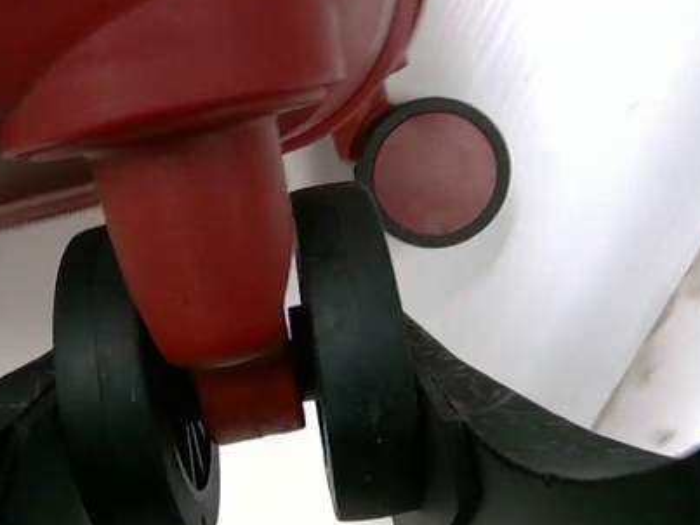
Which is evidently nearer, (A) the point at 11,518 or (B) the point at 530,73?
(A) the point at 11,518

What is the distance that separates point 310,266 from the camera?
10.5 centimetres

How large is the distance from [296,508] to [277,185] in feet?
0.922

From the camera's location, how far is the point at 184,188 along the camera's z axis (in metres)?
0.081

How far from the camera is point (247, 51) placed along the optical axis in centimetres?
7.0

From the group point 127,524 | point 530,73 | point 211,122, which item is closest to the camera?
point 211,122

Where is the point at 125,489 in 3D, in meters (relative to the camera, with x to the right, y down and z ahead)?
(-0.033, 0.033, 0.096)

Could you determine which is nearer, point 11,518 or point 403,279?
point 11,518

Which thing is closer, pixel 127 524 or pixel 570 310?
pixel 127 524

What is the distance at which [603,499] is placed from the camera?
0.156 ft

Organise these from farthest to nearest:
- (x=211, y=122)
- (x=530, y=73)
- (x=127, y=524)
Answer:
(x=530, y=73)
(x=127, y=524)
(x=211, y=122)

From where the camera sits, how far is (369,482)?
0.103m

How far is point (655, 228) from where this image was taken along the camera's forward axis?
28.8 centimetres

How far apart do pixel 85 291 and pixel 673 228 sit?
0.832ft

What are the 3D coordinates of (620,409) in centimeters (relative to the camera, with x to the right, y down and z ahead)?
(11.5, 6.3, 30.4)

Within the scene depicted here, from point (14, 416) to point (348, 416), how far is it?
4.5cm

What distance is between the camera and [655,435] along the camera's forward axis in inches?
11.98

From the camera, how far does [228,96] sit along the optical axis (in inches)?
2.78

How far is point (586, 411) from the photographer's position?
0.307m

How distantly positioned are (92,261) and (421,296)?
0.214 m

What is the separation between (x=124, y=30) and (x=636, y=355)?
279mm

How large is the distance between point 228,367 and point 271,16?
5.3 cm

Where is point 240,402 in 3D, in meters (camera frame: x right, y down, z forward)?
(-0.017, 0.022, 0.105)
